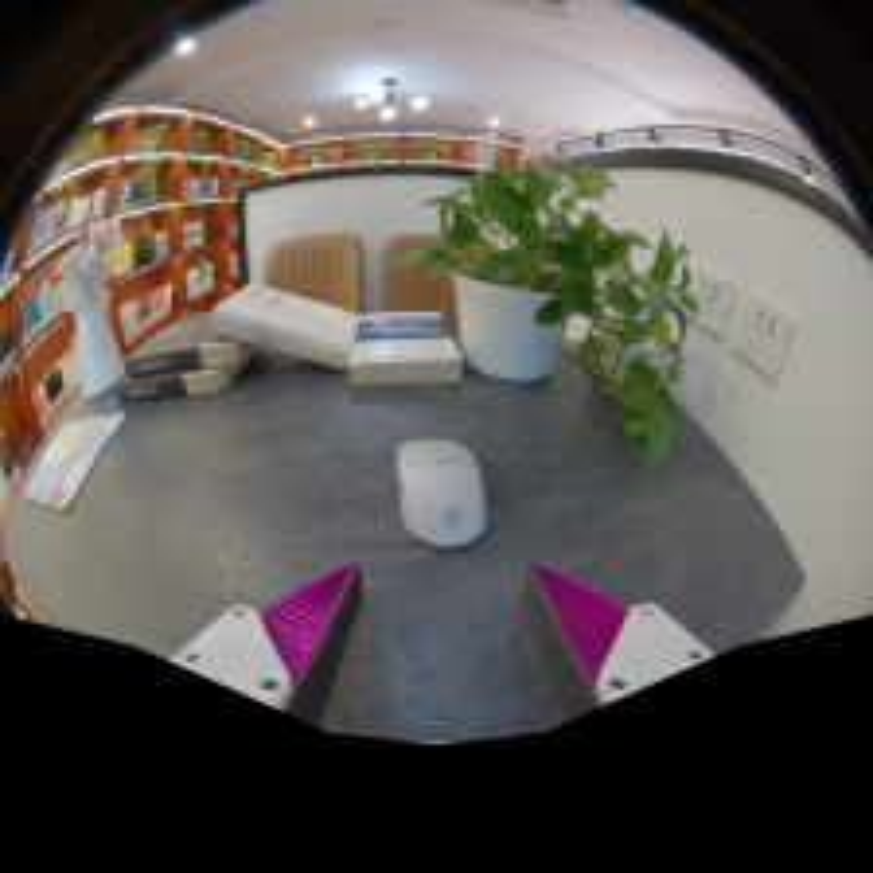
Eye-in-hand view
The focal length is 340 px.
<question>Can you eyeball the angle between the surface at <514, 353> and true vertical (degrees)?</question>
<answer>roughly 8 deg</answer>
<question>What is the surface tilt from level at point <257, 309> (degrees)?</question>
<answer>roughly 22 deg</answer>
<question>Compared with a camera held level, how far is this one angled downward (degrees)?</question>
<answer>roughly 37 deg</answer>
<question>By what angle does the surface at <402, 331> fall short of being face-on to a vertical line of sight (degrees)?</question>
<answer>roughly 1 deg</answer>
